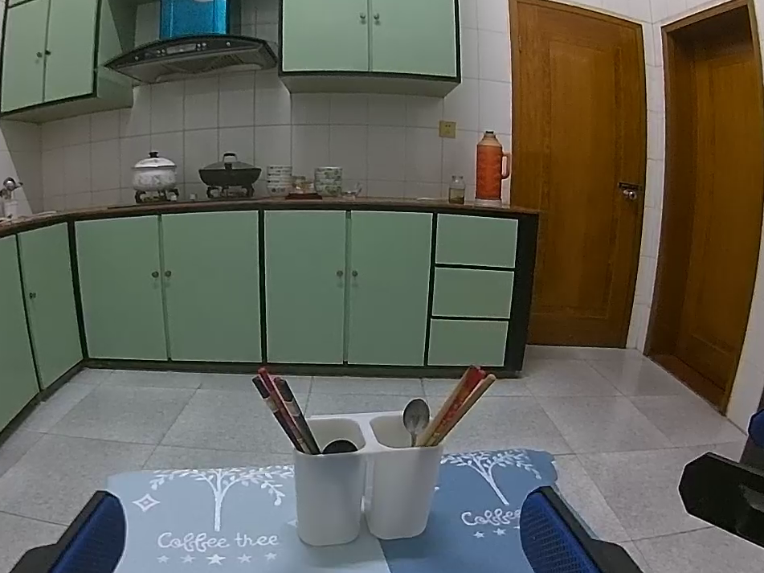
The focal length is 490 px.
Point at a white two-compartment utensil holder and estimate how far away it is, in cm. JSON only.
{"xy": [328, 484], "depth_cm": 45.9}
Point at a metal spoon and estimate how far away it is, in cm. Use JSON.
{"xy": [418, 411], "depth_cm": 51.4}
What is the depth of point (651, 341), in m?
2.468
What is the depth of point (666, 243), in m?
2.263
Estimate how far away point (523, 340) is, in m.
2.121
